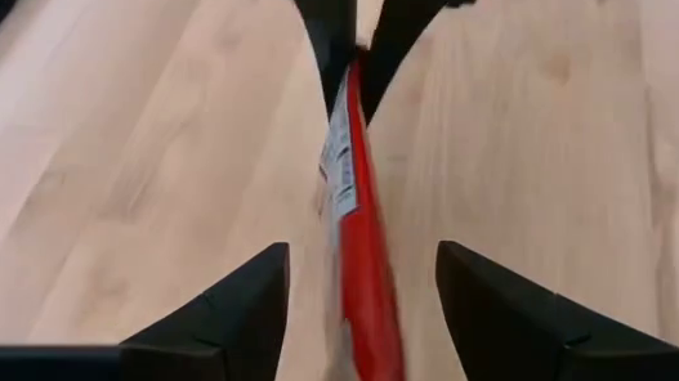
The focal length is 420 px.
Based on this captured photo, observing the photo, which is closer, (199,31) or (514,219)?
(514,219)

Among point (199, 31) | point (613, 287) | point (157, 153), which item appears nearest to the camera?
point (613, 287)

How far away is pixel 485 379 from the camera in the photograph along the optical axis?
82 millimetres

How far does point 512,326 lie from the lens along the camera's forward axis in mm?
71

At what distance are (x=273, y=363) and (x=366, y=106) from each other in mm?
116

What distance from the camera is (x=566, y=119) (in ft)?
0.889

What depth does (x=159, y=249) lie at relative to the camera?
245 mm

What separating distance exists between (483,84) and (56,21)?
1.119ft

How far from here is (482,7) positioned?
317 millimetres

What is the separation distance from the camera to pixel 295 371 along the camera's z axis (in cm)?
21.3

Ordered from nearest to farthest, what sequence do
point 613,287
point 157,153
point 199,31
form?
point 613,287, point 157,153, point 199,31

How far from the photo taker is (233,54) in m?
0.309

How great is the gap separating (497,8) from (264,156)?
8.17 inches

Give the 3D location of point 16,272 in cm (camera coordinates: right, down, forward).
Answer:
(-19.4, 4.9, 24.2)

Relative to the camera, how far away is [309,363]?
215 mm

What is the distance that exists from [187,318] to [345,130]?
96 millimetres

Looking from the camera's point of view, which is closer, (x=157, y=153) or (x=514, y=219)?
(x=514, y=219)

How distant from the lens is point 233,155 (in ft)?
0.890

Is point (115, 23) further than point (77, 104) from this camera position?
Yes

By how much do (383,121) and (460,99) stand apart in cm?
5.4

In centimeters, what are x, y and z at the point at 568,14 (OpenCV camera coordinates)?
(16.8, -12.9, 30.9)

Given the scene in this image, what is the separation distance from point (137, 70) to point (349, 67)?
214 millimetres

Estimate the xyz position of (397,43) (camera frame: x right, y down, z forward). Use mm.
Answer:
(21, -55, 155)
